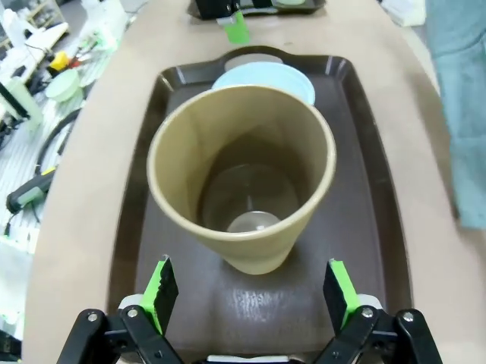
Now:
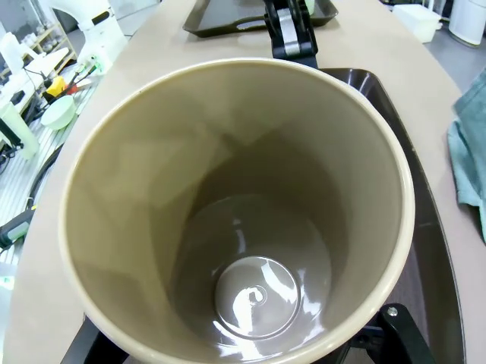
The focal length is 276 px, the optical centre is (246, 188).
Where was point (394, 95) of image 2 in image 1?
[367, 78]
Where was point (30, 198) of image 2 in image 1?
[38, 165]
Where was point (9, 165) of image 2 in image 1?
[14, 136]
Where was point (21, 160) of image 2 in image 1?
[26, 130]
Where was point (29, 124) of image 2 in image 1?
[33, 97]
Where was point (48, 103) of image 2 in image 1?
[51, 77]
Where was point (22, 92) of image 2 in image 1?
[23, 67]
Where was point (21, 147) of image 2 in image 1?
[28, 118]
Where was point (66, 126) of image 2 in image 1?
[70, 98]
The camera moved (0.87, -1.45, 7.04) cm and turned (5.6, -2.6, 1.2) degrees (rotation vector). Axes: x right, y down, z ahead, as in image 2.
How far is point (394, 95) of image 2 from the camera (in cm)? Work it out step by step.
In image 1: (367, 78)
Lens distortion: too large to triangulate
Depth ≈ 29.4 cm
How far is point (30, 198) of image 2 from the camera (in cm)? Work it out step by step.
In image 1: (38, 165)
Lens distortion: too large to triangulate
Depth ≈ 49.7 cm
